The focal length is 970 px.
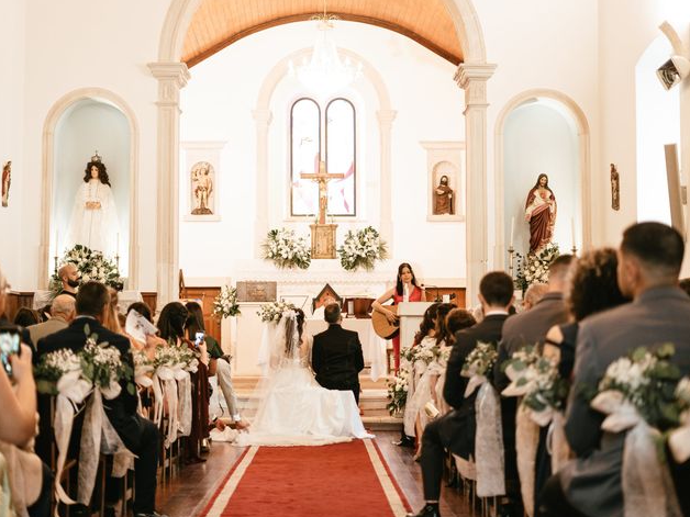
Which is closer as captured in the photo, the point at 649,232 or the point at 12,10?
the point at 649,232

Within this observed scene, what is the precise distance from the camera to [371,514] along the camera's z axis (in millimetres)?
5608

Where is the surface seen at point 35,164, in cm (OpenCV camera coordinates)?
(-363, -111, 1142)

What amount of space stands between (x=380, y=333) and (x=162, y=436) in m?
4.80

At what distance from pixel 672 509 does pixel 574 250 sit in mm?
8482

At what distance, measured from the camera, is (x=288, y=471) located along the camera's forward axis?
290 inches

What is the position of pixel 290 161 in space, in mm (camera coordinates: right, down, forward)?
(-1013, -1800, 18096)

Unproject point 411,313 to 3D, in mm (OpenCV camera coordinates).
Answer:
(720, 595, 10522)

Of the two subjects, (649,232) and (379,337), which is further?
(379,337)

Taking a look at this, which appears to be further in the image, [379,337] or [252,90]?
[252,90]

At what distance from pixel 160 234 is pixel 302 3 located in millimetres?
7471

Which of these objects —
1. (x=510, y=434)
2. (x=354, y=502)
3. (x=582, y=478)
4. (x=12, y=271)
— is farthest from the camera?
(x=12, y=271)

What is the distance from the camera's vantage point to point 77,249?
11410 millimetres

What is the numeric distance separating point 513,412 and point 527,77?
25.0 feet

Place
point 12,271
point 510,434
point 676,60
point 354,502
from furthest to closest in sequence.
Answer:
point 12,271, point 676,60, point 354,502, point 510,434

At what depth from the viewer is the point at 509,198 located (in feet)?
40.5

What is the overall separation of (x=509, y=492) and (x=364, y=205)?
13.4 metres

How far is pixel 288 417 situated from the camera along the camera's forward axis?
31.4 feet

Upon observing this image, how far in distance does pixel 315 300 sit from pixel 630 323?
10986mm

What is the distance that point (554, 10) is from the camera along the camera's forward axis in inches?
455

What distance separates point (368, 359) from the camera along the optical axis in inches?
501

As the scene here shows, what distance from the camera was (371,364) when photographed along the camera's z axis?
39.8ft

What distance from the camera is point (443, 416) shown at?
200 inches
